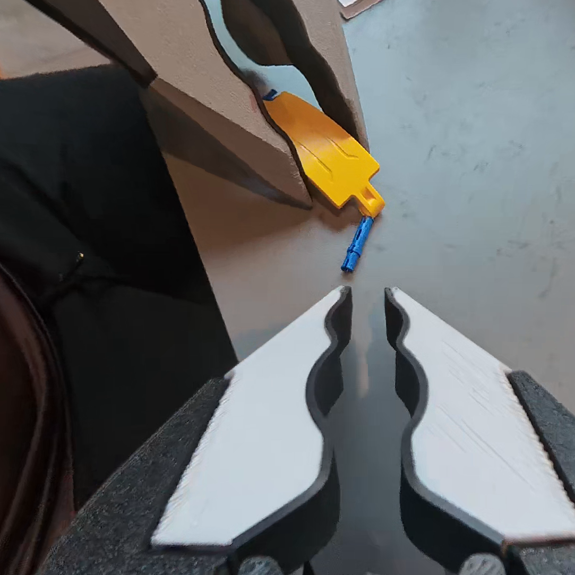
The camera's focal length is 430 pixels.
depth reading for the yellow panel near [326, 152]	6.7 in
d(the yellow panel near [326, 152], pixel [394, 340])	3.2 in
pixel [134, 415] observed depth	9.9 in
